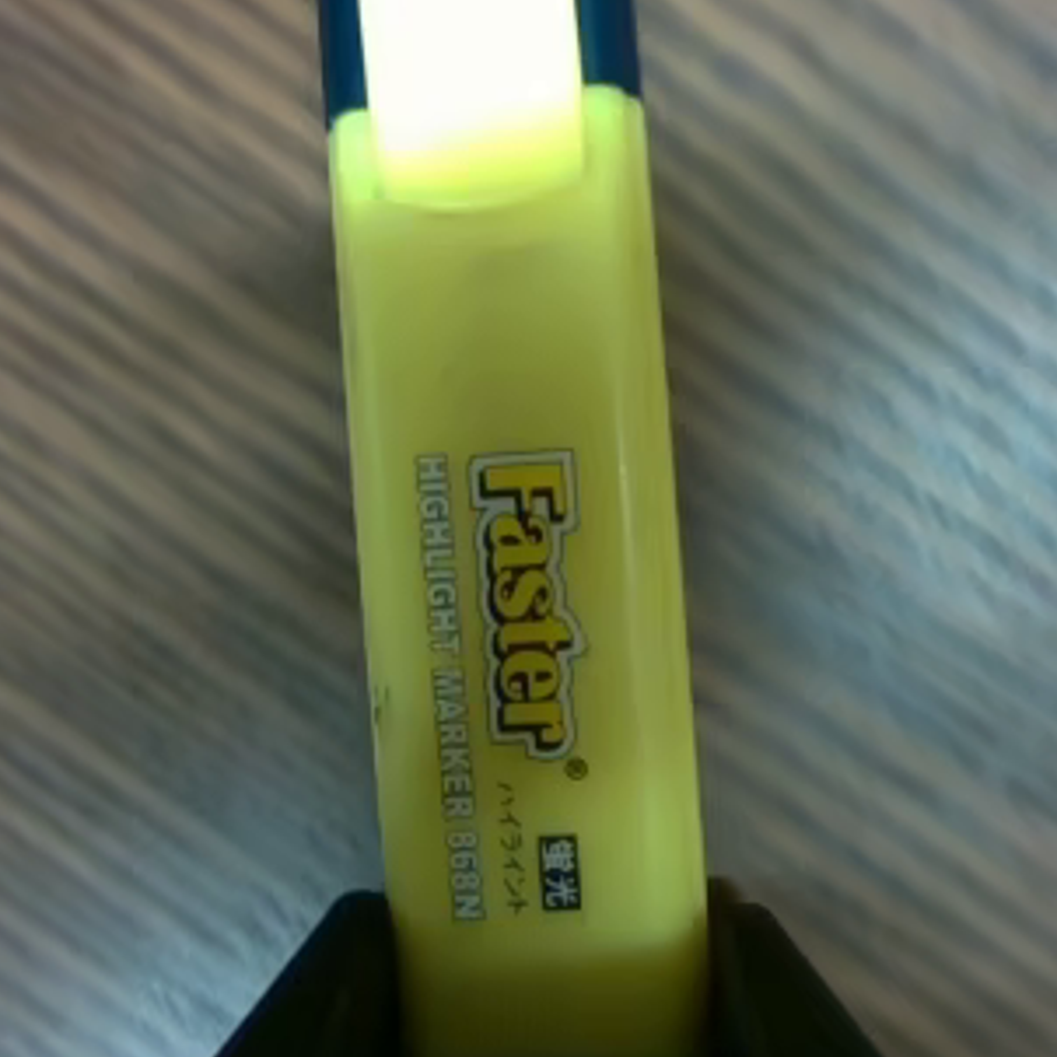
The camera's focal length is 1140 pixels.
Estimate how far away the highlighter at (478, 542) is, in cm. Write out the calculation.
Physical size ≈ 2.3 cm
Endpoints: (358, 552), (672, 527)
Size in the image = sqrt((672 - 358)^2 + (552 - 527)^2) = 315 px
Depth = focal length * physical size / size in the image = 1140 * 2.3 / 315 = 8.3 cm
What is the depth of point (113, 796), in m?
0.102
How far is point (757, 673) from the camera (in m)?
0.097
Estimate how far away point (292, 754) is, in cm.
10.0
